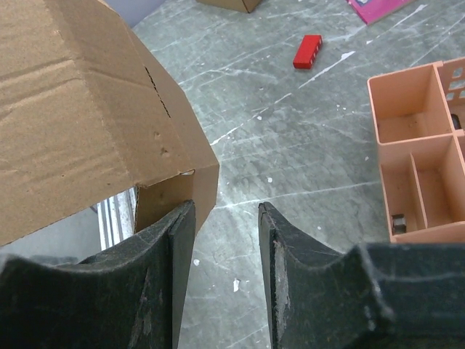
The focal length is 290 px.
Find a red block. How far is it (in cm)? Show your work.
Location: (310, 45)
Endpoints: (300, 68), (315, 35)
Span in pixels = √((315 - 300)² + (68 - 35)²) = 36 px
Physical span ≈ 6.1 cm
Distance = focal length × physical span / span in pixels = 290 × 6.1 / 36 = 49.1 cm
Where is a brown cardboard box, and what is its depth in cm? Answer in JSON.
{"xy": [97, 123], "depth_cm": 11.1}
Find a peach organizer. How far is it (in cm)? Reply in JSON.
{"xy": [418, 101], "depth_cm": 33.7}
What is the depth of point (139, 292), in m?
0.073
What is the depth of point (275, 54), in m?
0.503
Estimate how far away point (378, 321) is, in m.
0.038
